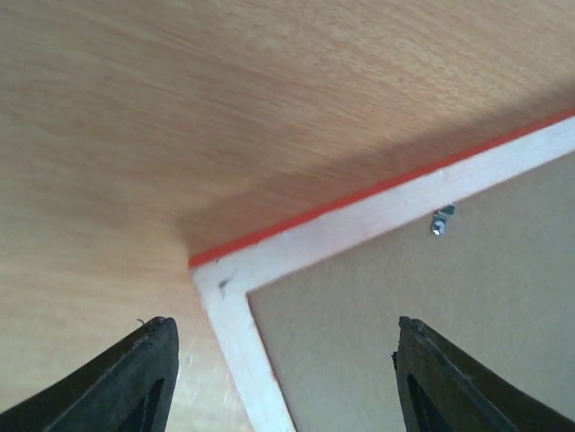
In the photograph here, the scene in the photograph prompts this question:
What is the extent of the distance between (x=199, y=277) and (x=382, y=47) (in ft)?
0.409

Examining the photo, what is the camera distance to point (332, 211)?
14.1 centimetres

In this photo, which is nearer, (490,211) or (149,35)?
(149,35)

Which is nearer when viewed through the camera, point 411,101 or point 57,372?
point 57,372

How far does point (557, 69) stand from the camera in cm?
18.2

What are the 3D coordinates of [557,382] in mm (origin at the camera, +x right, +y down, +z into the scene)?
(156, 97, 200)

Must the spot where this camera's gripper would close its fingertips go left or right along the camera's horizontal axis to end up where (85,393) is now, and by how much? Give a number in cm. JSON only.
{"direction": "left", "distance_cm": 3.4}

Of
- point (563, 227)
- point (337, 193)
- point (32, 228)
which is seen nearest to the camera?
point (32, 228)

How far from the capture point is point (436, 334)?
0.269ft

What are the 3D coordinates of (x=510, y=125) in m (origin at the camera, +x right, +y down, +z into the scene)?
(0.115, -0.045, 0.178)

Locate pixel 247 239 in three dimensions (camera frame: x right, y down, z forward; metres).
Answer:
(-0.015, 0.011, 0.140)

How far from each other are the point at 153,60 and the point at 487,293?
18.7 centimetres

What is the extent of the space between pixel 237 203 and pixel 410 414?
0.093m

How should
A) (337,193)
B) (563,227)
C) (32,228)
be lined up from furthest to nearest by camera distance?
(563,227) → (337,193) → (32,228)

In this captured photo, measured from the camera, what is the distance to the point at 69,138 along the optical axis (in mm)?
125

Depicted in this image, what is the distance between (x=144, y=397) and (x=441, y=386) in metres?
0.066

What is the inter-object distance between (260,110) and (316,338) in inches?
3.97

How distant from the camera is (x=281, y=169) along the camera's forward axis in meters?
0.148

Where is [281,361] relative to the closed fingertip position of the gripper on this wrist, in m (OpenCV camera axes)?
(-0.002, 0.030, 0.057)

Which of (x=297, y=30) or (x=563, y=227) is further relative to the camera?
(x=563, y=227)

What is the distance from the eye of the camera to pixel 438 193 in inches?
5.96

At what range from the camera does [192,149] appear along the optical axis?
0.450ft

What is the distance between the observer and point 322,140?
5.94 inches

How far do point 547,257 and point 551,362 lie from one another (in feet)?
0.198

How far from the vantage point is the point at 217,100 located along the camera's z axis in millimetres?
138

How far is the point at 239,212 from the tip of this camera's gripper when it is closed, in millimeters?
63

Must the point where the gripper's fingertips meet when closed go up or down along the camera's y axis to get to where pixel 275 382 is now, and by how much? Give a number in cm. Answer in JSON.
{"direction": "down", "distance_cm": 3.8}
